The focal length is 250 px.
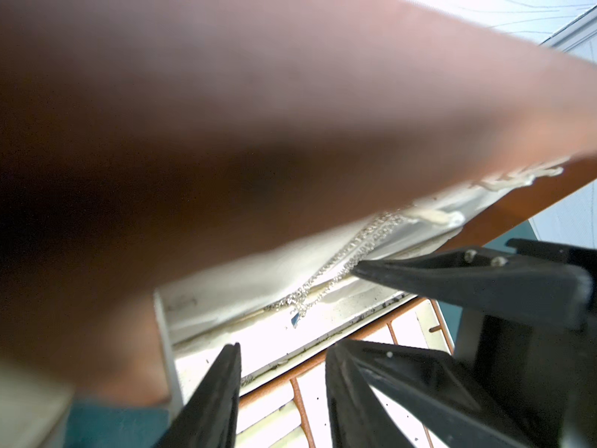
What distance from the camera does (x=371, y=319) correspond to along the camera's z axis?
0.658 ft

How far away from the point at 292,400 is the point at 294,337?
0.034 metres

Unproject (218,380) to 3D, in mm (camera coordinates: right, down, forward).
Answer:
(-24, 44, 75)

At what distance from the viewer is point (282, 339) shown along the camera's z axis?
16.7cm

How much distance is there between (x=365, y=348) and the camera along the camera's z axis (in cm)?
12.3

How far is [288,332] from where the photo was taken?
170 millimetres

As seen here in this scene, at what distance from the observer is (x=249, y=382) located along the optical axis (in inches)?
5.97

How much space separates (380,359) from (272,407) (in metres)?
0.078

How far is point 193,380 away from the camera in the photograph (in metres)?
0.139

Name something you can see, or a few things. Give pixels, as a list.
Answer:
- chain (349,252)

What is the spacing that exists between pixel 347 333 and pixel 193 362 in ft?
0.344

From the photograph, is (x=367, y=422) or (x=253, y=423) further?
(x=253, y=423)

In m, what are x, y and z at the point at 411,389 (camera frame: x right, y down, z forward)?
(0.049, 0.067, 0.113)

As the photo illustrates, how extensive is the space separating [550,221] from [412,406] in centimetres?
59.3

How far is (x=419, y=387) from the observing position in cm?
11.3

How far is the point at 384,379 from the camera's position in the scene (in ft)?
0.380
